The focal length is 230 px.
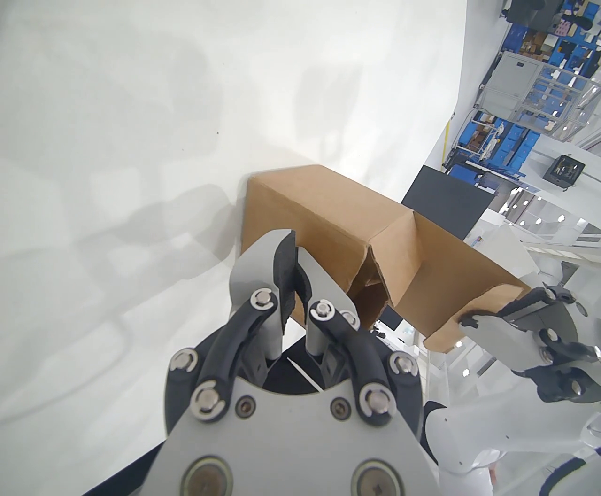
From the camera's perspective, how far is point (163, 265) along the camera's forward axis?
0.125m

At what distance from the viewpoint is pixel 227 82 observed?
3.90 inches

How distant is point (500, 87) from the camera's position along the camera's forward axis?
4059 mm

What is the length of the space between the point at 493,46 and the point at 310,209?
5.794 metres

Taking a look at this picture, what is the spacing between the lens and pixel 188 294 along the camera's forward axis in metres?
0.155

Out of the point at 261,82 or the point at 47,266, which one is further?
the point at 261,82

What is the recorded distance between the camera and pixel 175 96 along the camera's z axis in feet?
0.285

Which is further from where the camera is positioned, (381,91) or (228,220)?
(381,91)

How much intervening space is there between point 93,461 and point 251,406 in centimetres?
23.2

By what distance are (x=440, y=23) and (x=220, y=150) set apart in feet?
0.950

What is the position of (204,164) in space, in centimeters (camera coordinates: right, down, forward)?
(-4.5, -4.4, 11.2)

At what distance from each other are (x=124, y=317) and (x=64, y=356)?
3.2 centimetres

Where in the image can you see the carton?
(329, 235)

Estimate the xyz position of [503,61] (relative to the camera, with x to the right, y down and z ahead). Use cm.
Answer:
(416.4, -375.9, 392.0)

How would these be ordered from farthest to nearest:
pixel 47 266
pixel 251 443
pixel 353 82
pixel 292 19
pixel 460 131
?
pixel 460 131, pixel 353 82, pixel 292 19, pixel 47 266, pixel 251 443

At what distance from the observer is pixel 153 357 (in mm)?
160

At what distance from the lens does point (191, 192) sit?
0.115 meters

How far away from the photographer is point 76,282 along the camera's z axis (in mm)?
94
